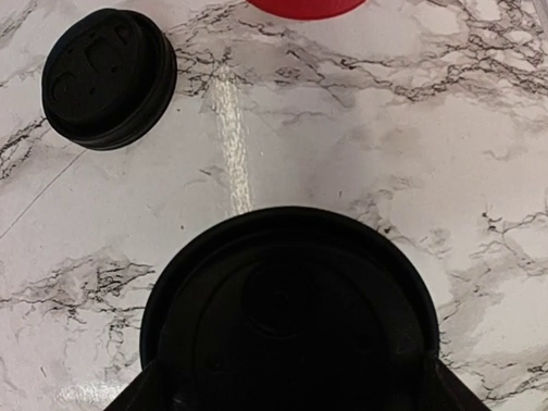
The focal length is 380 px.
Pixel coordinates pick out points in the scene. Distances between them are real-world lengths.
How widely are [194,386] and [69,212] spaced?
172 millimetres

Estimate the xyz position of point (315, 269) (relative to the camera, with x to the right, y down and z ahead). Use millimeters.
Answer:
(10, 15, 89)

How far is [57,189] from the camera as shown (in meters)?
0.215

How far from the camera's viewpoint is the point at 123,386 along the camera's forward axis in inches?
8.32

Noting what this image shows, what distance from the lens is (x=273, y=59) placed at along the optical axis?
213 mm

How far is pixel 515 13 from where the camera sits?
209 millimetres

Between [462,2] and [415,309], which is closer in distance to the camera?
[415,309]

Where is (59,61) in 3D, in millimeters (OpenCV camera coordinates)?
(-132, -86, 192)

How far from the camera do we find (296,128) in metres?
0.212

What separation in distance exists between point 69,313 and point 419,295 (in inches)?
8.45

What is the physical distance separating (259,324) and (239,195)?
129 millimetres

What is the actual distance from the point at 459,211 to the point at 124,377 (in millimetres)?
233

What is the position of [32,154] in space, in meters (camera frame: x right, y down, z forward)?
(-0.164, -0.033, 0.217)

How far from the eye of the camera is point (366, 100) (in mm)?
211

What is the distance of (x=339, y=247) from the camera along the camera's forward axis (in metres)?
0.092

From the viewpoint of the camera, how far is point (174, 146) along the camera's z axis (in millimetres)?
214

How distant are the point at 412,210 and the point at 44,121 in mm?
243

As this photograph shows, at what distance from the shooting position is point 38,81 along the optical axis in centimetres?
21.8

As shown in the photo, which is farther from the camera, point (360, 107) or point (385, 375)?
point (360, 107)

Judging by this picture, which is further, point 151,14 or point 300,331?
point 151,14

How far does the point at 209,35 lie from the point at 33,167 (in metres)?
0.146
